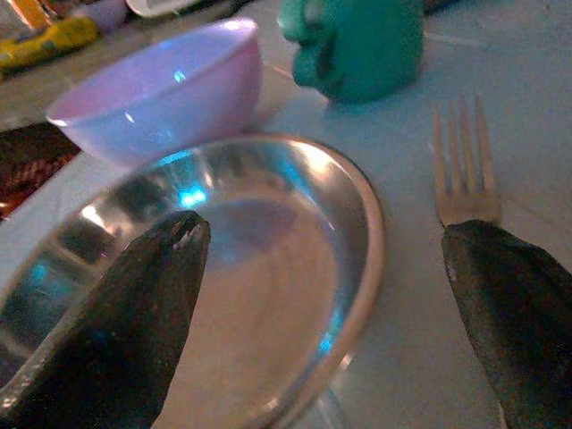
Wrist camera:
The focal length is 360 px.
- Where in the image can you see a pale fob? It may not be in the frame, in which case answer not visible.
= not visible
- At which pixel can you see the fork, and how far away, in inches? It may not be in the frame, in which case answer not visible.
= (462,161), 6.2 in
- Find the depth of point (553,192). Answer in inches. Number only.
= 5.2
